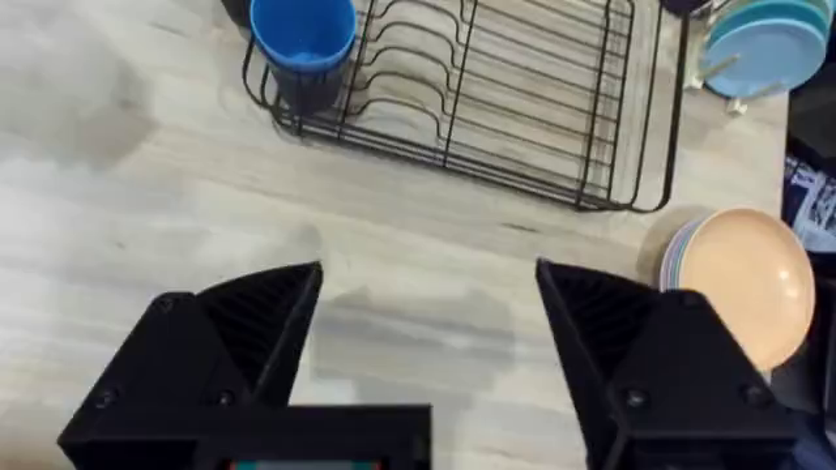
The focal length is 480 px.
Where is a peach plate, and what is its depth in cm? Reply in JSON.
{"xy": [737, 281], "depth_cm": 54.7}
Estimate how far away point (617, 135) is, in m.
0.556
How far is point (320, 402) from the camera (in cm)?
44.9
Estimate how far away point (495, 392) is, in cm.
48.9
